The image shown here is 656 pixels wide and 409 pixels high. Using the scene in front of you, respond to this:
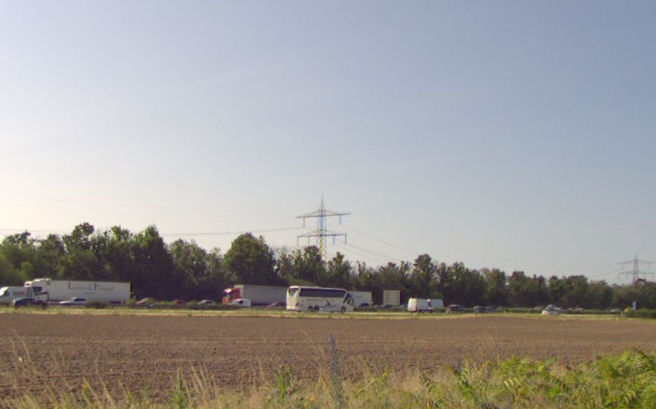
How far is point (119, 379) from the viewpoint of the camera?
13.1 metres

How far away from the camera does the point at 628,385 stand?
9497 mm

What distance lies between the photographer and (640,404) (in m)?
9.24

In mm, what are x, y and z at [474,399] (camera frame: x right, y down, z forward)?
(1500, 1958, 8526)

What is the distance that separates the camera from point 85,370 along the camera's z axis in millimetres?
14147

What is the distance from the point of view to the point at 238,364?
1775cm

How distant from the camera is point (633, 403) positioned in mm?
9214

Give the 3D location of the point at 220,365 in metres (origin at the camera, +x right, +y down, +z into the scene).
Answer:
(-2.32, 3.31, 17.00)

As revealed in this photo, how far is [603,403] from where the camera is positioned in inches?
354

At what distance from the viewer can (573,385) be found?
10.4 meters

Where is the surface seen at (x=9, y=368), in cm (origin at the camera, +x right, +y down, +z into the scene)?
(-577, 282, 1380)

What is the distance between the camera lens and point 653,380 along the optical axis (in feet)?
34.3

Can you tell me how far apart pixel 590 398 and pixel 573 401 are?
45.3 inches
